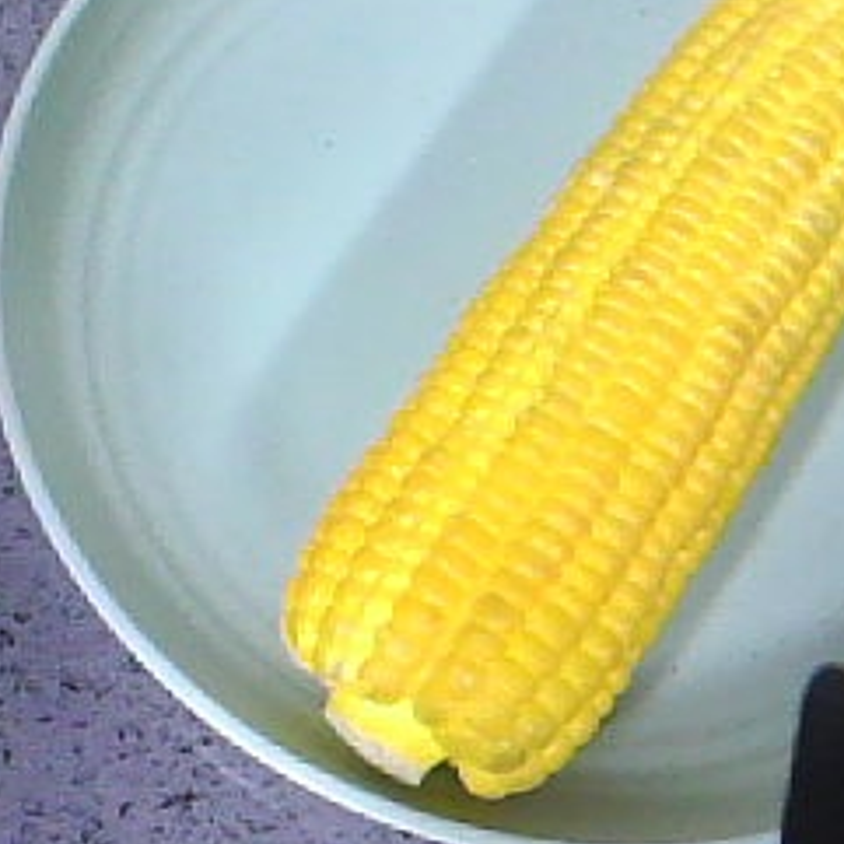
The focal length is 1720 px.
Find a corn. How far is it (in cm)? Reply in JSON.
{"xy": [492, 576], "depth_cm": 24.1}
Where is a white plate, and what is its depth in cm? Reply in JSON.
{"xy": [327, 78], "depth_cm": 31.6}
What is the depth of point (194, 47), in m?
0.312
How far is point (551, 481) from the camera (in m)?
0.245
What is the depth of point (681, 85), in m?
0.277
